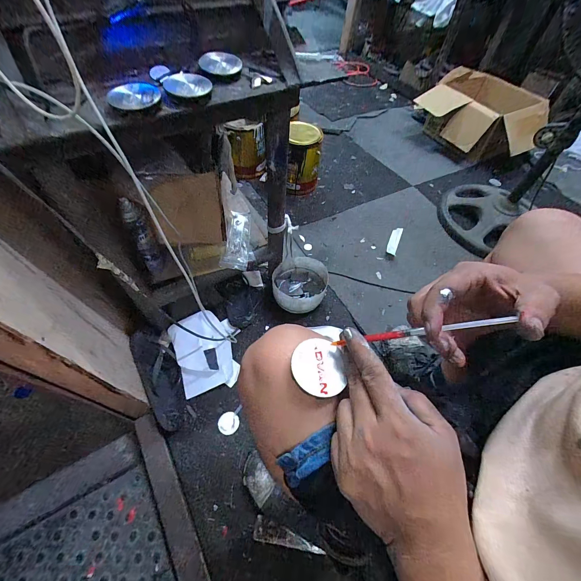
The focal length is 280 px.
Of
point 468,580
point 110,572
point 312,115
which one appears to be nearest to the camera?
point 468,580

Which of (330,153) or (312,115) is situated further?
(312,115)

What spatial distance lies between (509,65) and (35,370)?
9.090 ft

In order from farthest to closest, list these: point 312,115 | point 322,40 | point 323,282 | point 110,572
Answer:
point 322,40 → point 312,115 → point 323,282 → point 110,572

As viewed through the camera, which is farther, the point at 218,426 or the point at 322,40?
the point at 322,40

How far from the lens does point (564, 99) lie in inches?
51.60

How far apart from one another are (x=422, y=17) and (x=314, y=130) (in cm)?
130.2

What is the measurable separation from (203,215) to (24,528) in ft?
2.282

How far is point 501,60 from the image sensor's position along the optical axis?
178.7cm

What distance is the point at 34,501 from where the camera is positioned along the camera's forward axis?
21.96 inches

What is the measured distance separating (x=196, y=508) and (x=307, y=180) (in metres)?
1.028

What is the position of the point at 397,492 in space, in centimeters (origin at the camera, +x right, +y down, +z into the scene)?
(7.8, 14.7, 20.7)

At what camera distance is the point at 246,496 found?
58.3 centimetres

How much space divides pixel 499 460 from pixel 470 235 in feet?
3.197

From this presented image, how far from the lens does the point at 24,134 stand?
28.6 centimetres

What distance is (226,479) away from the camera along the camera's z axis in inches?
23.40

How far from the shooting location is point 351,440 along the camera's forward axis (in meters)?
0.225

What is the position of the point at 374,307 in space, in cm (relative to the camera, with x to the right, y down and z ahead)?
(25.2, 5.0, 85.1)

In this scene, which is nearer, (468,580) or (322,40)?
(468,580)

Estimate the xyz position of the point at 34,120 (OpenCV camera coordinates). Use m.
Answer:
(-0.259, -0.173, 0.287)

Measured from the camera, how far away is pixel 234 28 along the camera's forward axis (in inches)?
15.47

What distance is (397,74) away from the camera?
1.689m

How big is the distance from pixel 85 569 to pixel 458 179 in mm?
1737
